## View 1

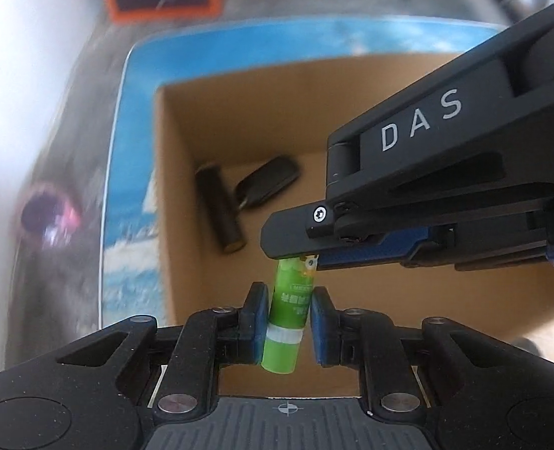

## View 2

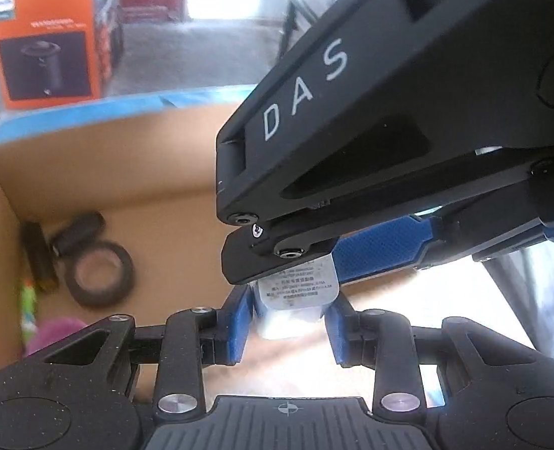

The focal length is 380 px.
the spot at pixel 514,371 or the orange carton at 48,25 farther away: the orange carton at 48,25
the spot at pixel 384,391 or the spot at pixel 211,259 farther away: the spot at pixel 211,259
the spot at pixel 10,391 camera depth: 6 centimeters
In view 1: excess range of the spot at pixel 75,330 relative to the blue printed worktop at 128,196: 38 centimeters
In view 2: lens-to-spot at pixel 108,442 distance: 5 centimeters
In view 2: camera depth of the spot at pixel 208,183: 41 centimeters
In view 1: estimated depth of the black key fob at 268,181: 31 centimeters
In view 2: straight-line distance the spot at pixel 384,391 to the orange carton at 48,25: 132 centimeters
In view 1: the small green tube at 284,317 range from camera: 13 centimeters
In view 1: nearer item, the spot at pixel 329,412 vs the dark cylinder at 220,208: the spot at pixel 329,412
